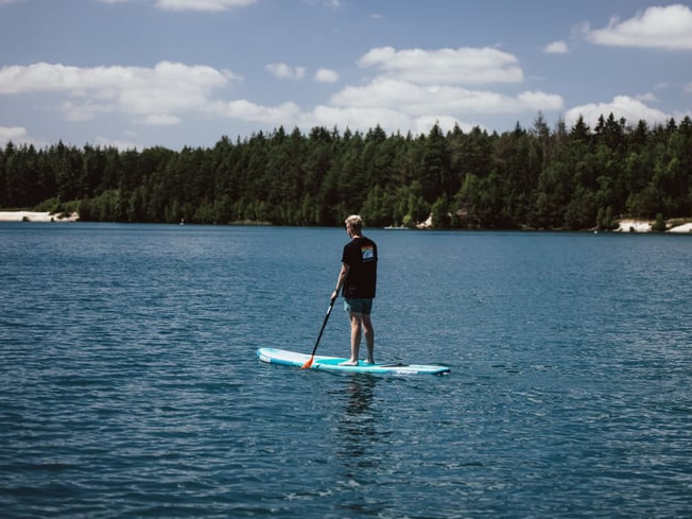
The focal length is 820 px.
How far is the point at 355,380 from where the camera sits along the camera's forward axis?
66.5 ft

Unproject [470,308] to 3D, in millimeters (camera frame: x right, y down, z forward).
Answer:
(5745, 2250, 37906)

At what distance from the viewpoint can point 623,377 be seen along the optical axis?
826 inches

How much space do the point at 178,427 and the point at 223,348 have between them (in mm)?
9743

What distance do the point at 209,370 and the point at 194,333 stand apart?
729 cm

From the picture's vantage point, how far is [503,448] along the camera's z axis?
1419cm

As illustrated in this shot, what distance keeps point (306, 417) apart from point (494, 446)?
3913 millimetres

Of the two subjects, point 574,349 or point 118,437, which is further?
point 574,349

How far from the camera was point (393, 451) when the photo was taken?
46.2ft

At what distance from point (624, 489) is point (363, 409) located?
6355mm

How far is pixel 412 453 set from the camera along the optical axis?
13.9 m

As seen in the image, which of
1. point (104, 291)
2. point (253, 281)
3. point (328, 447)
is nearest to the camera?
point (328, 447)

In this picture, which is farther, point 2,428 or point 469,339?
point 469,339

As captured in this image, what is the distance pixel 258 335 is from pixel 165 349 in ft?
14.3

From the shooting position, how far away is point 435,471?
12.9 metres

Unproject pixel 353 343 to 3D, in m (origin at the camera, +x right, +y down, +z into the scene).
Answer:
(0.20, 2.13, 20.94)

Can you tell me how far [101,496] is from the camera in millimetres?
11624

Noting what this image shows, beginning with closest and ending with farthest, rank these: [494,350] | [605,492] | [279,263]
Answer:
[605,492] < [494,350] < [279,263]

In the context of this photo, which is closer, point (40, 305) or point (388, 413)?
point (388, 413)

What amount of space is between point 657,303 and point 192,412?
30583 mm

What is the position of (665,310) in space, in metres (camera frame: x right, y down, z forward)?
(14.63, 2.33, 37.47)

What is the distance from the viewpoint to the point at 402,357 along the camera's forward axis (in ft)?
79.1

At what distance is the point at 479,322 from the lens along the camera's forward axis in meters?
32.7
